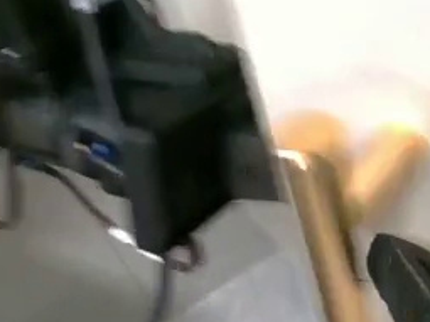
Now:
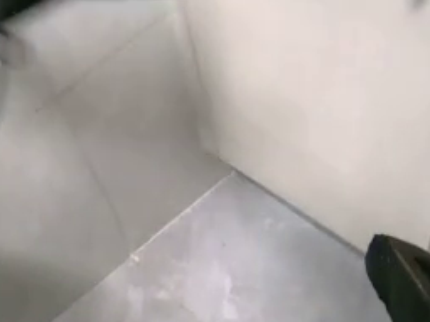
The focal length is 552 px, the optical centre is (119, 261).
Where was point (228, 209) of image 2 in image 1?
[288, 283]
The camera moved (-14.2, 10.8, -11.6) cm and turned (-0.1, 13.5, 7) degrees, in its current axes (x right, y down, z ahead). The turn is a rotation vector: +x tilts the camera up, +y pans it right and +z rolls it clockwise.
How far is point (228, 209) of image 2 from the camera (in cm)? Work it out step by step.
Same point in image 1: (288, 283)
Lens distortion: small
With the camera's turn undone = (288, 283) rotated by (0.1, -13.5, -7) degrees = (155, 269)
Disparity in x = 155 - 228 = -73 px
Pixels from centre = 155 - 119 = 36 px
Depth = (focal length * move right - pixels from centre * move ahead) / disparity = (552 * (-14.2) - 36 * (-11.6)) / (-73) = (-7838.4 - (-417.6)) / (-73) = -7420.8 / (-73) = 101.7 cm
